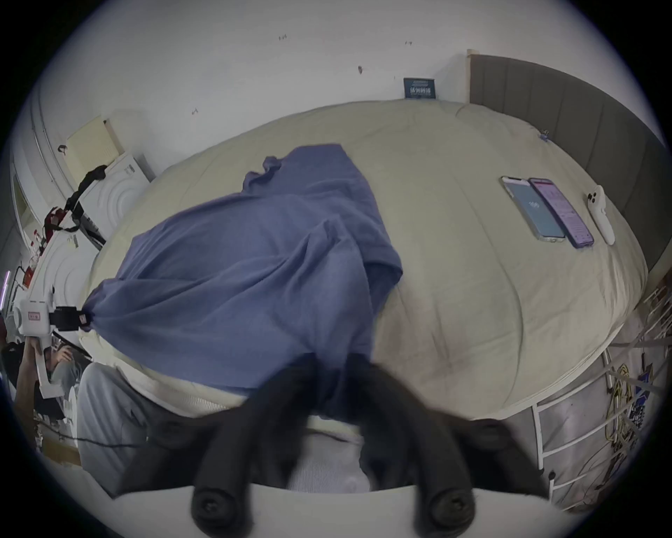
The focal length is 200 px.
- Please tell me the depth of point (x=215, y=384) as seen from the camera.
- 14.7 cm.
- Camera distance of point (x=416, y=244)?
- 20.2 cm.
- How far away from the viewer does point (x=453, y=408) sit?
- 11.7 cm.
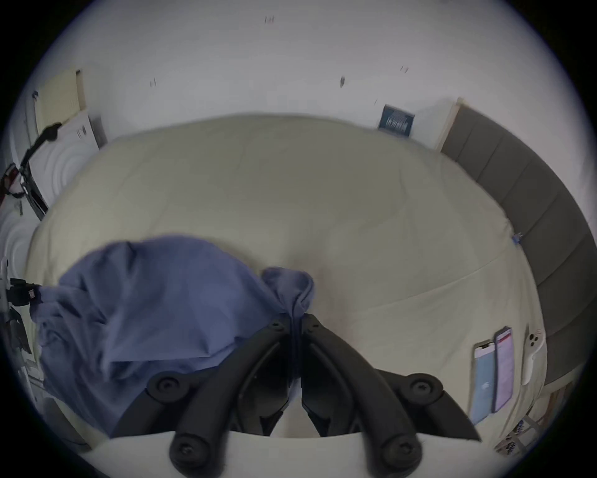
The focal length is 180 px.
- Please tell me the depth of point (x=424, y=306) as seen from the camera.
- 18.1 cm.
- Camera distance of point (x=338, y=323)?
- 16.8 cm.
- How far away from the viewer does point (x=187, y=291) sit?
- 15.8 cm.
